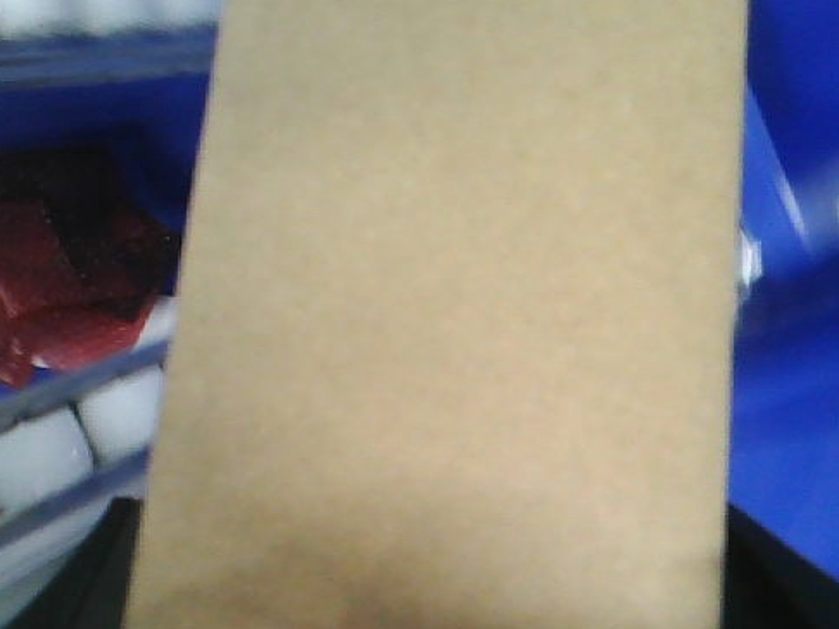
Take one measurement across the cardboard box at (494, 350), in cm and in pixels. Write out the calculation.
Real span ≈ 5.7 cm
Opposite edges: (176, 334), (730, 362)
Span in the image = √((730 − 176)² + (362 − 334)²) = 555 px
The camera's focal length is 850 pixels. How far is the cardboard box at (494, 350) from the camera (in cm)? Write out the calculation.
Depth = focal length × real span ÷ span in the image = 850 × 5.7 ÷ 555 = 8.7 cm
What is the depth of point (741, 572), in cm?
9.2
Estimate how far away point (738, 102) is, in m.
0.090
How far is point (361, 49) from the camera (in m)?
0.094
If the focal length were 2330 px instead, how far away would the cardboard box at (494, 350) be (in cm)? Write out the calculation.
Depth = focal length × real span ÷ span in the image = 2330 × 5.7 ÷ 555 = 23.9 cm
